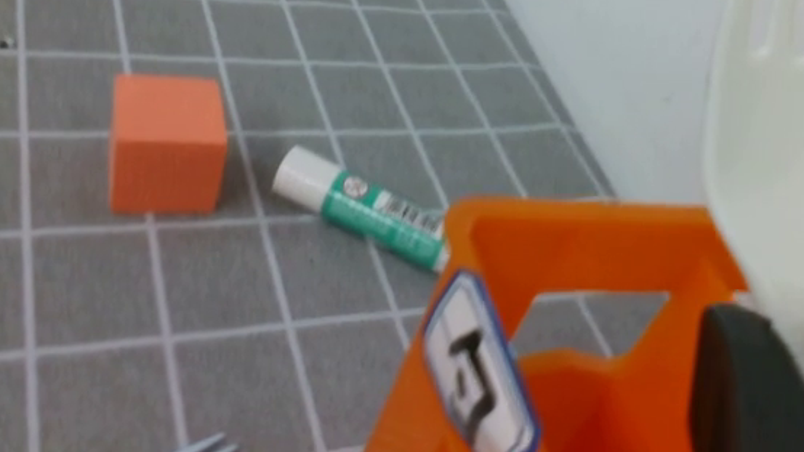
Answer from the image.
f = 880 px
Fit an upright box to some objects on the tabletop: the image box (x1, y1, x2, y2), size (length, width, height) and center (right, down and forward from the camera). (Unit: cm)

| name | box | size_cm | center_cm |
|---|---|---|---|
| orange cube | [109, 76, 227, 214] | [3.8, 3.5, 3.8] | [-8.9, -3.0, 33.7] |

